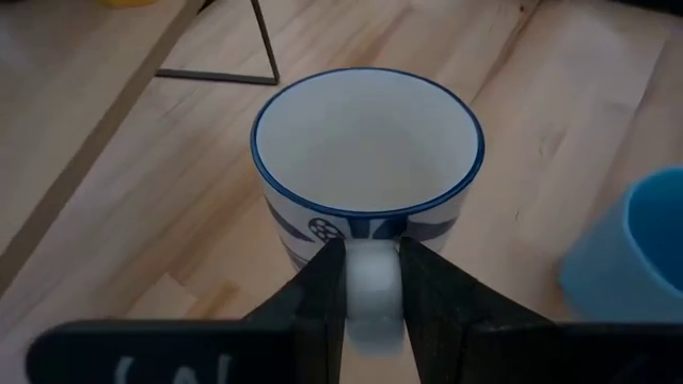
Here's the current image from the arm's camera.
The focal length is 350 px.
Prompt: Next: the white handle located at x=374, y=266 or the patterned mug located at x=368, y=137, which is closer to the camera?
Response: It looks like the white handle is nearer.

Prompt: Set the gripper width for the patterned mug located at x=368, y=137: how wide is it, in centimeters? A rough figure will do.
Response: I'd estimate 7 cm.

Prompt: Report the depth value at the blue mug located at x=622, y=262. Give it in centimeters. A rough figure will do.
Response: It's roughly 18 cm from the lens.

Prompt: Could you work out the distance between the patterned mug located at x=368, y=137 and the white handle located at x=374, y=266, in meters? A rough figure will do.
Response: Approximately 0.07 m.

